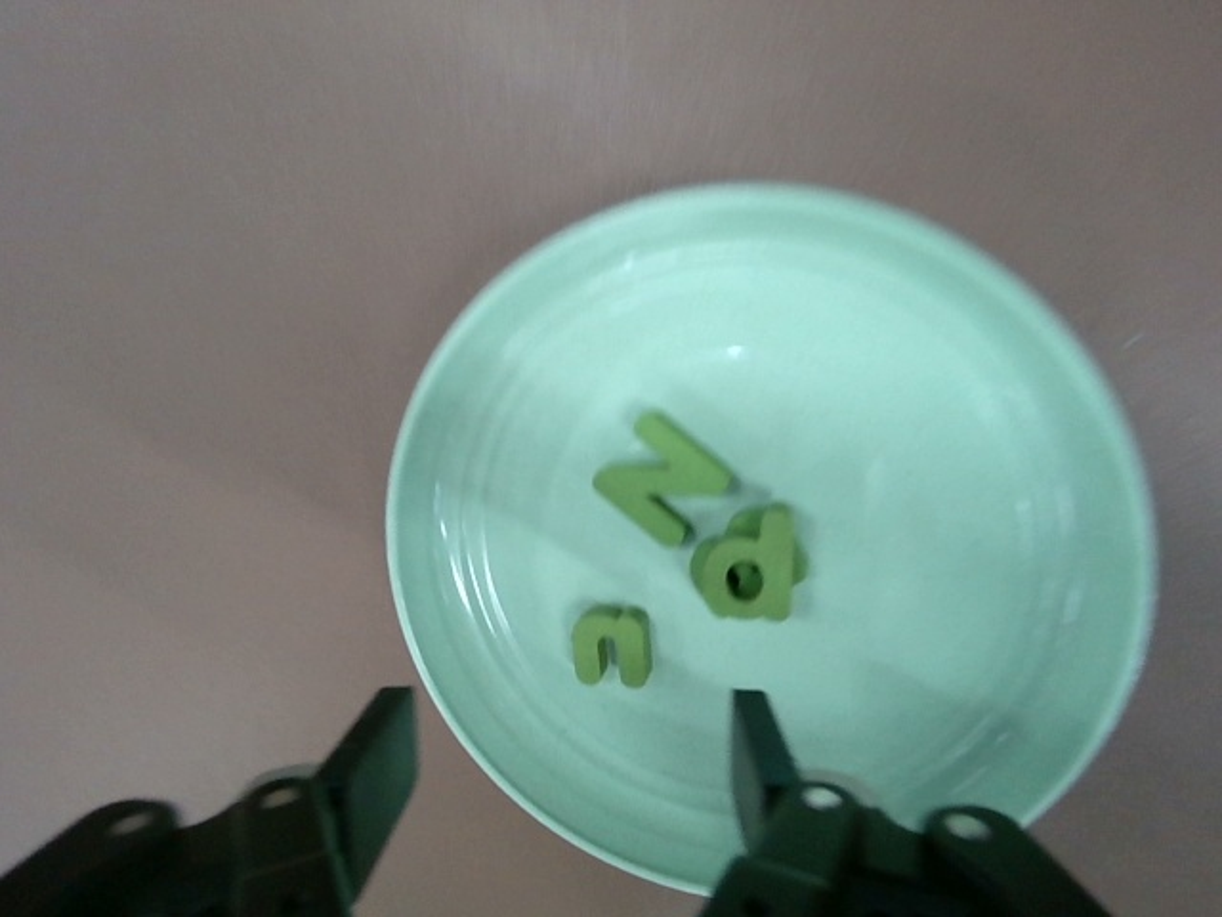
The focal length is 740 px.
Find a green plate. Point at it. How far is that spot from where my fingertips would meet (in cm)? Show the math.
Where the fingertips would meet: pixel (570, 746), depth ≈ 16.4 cm
Green plate: pixel (991, 381), depth ≈ 18.5 cm
Ahead = object depth - fingertip depth = 18.5 - 16.4 = 2.1 cm
Right of the fingertips ≈ 10.4 cm
Down from the fingertips ≈ -8.4 cm
Straight-line distance = √(ahead² + right² + down²) = √(2.1² + 10.4² + (-8.4)²) = 13.5 cm
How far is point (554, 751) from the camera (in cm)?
23.9
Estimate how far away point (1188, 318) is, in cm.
18.2
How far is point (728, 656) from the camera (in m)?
0.226
